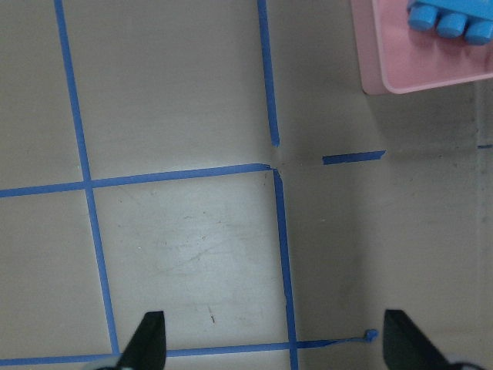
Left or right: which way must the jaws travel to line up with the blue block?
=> right
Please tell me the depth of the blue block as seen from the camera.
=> roughly 12.8 inches
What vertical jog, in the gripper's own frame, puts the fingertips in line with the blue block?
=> 7.6 inches up
